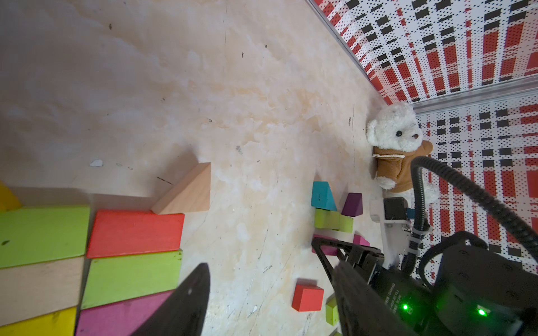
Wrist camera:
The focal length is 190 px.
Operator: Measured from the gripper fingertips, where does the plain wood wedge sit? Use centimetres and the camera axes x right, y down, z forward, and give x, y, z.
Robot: (-6.9, -3.2, 6.3)
